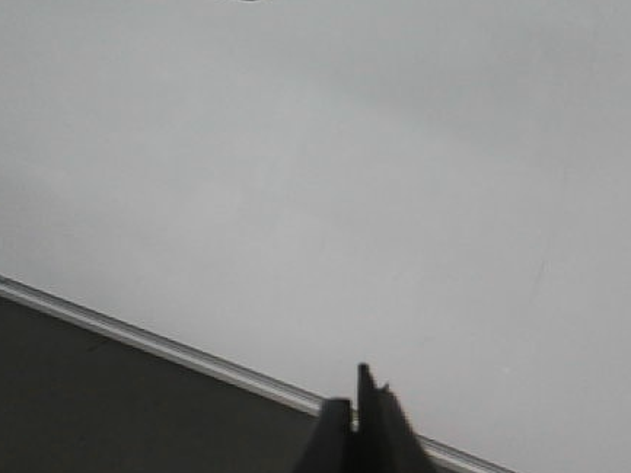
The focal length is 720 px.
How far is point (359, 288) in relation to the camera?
0.440m

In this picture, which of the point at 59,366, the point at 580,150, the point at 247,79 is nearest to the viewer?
the point at 580,150

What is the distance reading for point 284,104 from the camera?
401mm

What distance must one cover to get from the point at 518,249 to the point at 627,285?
2.38 inches

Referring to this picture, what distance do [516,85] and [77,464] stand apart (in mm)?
1048

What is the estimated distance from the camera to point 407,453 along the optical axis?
0.091 metres

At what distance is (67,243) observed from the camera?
0.503 meters

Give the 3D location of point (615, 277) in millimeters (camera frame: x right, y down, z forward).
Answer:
(161, 22, 380)

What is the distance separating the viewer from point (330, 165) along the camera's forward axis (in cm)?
40.8

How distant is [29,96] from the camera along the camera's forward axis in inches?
18.01

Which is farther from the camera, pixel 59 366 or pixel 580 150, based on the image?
pixel 59 366

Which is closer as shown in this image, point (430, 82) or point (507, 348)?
point (430, 82)

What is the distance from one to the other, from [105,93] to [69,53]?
1.19 inches

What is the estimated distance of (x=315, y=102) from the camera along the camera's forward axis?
394 millimetres

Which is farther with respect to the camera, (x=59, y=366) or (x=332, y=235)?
(x=59, y=366)

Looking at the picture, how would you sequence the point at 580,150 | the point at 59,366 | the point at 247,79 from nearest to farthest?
the point at 580,150, the point at 247,79, the point at 59,366

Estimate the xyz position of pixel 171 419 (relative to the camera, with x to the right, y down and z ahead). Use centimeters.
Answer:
(-23.8, 30.4, 119.8)

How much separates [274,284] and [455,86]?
0.174 m

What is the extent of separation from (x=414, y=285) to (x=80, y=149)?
0.741 feet

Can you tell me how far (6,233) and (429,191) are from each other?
0.305 meters

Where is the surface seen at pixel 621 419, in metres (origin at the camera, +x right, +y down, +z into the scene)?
(0.182, 0.109, 0.420)

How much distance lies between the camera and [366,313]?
44.7 centimetres

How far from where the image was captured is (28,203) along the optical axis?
1.633 feet
